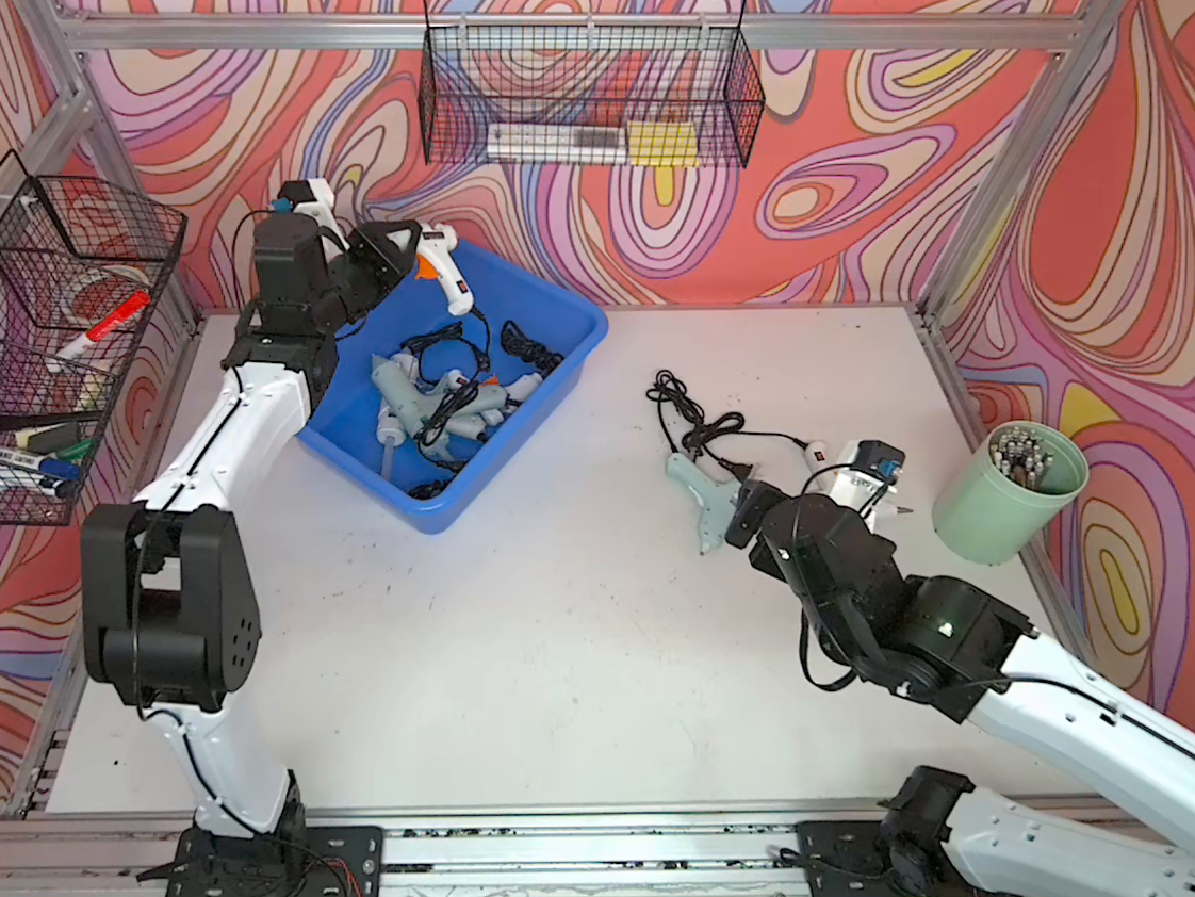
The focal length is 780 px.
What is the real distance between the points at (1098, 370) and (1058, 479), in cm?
13.7
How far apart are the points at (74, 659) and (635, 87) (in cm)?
98.0
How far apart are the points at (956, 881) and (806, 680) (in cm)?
21.0
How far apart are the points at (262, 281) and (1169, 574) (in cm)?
95.4
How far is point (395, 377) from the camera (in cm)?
104.2
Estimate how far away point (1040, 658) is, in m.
0.50
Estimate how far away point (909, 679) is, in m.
0.51
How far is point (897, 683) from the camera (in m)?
0.52
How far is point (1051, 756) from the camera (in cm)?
47.6
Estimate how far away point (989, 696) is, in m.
0.49
